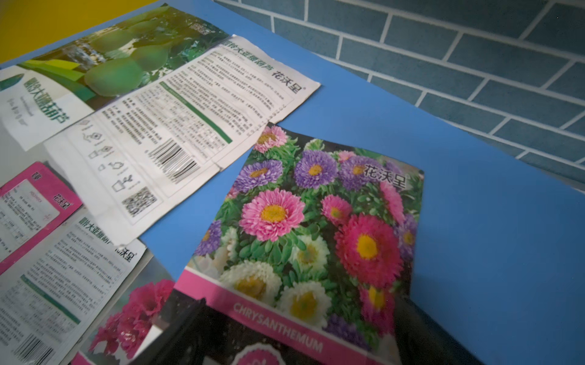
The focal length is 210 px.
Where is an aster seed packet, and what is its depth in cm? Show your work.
Pixel: (299, 266)
Edge pixels: (202, 238), (412, 267)
Span in the image = sqrt((412 - 202)^2 + (267 - 238)^2) = 212 px
Actual span: about 11.6 cm
Depth = focal length * actual span / span in the image = 210 * 11.6 / 212 = 11.5 cm
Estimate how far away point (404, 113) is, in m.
0.17
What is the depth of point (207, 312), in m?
0.09
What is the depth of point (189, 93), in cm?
17.2
